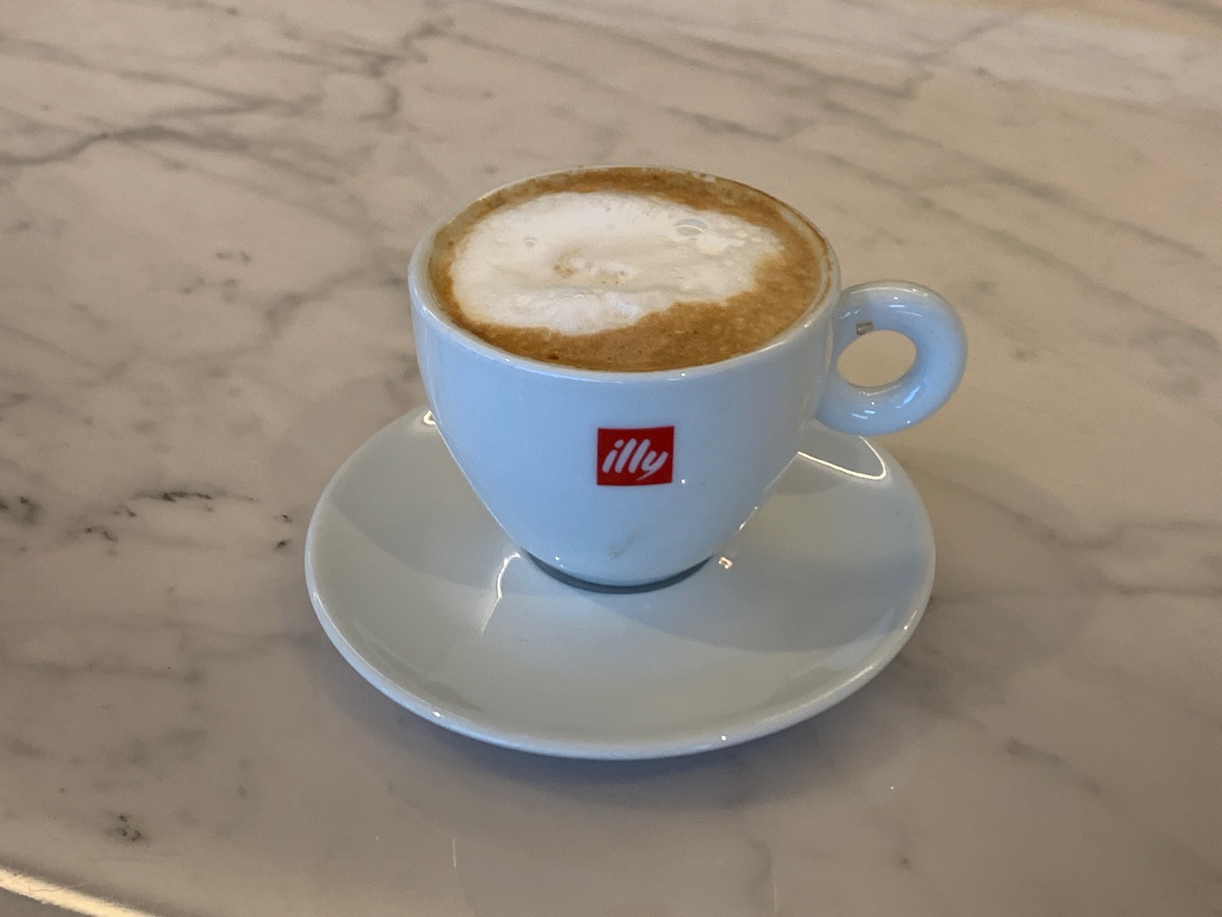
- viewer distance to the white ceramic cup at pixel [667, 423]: 359mm
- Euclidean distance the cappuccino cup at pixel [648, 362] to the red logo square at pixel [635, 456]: 20mm
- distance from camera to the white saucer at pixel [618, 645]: 384mm
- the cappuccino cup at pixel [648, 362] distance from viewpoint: 363mm
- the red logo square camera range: 364mm
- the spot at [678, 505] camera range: 377mm
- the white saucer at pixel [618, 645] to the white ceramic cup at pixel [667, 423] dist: 57mm
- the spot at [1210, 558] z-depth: 422mm
